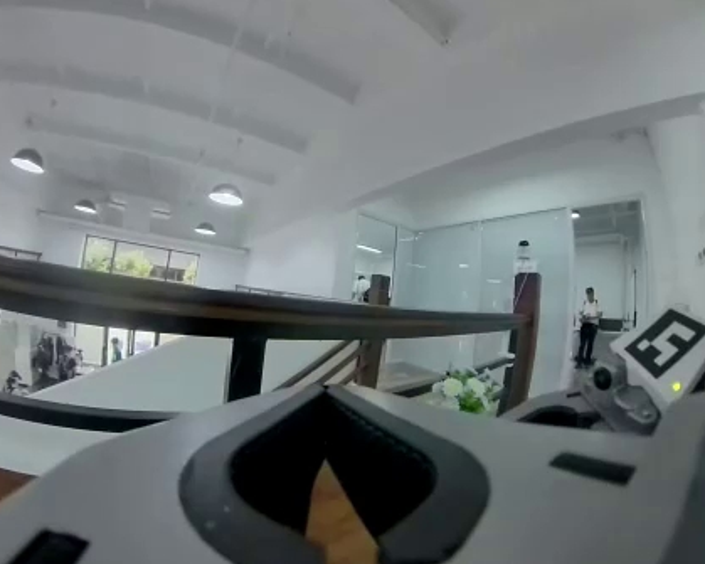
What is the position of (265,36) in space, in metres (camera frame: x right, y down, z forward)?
(-0.916, -2.831, 2.052)

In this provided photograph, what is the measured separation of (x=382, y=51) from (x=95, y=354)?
8.669 meters

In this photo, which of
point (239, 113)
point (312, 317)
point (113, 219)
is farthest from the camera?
point (113, 219)

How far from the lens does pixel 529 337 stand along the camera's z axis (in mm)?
1468

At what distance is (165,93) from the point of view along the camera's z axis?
104.12 inches

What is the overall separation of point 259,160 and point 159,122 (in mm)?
2091

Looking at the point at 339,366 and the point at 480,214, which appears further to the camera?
the point at 480,214

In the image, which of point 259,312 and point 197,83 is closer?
point 259,312

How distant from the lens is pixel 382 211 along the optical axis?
430.1 centimetres

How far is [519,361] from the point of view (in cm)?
143.8

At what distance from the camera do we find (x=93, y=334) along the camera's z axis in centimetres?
453.4

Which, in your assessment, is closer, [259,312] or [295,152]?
[259,312]

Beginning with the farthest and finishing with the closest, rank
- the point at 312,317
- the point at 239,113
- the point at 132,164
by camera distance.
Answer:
the point at 132,164 → the point at 239,113 → the point at 312,317

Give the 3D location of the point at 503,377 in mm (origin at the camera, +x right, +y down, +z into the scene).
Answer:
(917, 580, 1413)

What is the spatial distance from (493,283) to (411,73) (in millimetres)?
3029

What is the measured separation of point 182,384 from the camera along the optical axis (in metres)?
1.444

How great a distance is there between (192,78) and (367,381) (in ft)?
15.125

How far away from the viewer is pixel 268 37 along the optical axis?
207.9cm

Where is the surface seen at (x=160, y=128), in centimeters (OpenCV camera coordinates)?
(-339.9, -276.4, 331.7)

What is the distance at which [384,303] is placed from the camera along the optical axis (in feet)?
8.820

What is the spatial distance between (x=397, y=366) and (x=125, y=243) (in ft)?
22.588

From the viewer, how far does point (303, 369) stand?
2199mm

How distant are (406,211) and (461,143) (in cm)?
261.2
